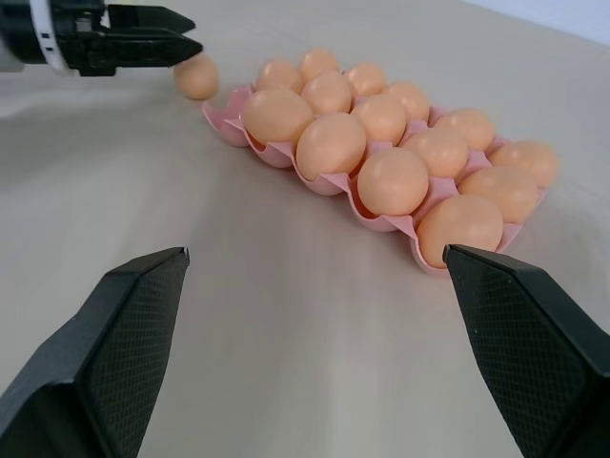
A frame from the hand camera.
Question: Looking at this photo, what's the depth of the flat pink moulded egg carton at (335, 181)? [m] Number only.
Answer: 0.226

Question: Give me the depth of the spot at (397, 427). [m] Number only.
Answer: 0.165

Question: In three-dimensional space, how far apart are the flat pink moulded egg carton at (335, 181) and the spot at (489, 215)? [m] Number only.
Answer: 0.087

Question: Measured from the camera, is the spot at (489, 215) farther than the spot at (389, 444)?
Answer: yes

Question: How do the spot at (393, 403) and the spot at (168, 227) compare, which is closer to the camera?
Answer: spot at (393, 403)

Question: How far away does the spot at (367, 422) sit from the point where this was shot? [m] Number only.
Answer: 0.166

